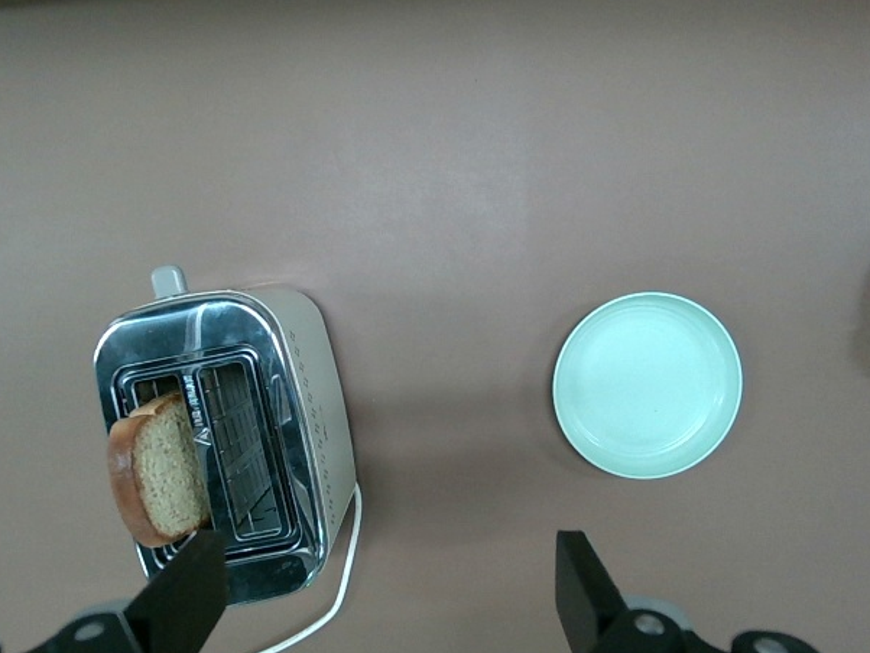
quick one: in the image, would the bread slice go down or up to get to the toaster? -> up
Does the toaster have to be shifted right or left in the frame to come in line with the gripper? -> right
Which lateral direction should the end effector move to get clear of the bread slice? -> right
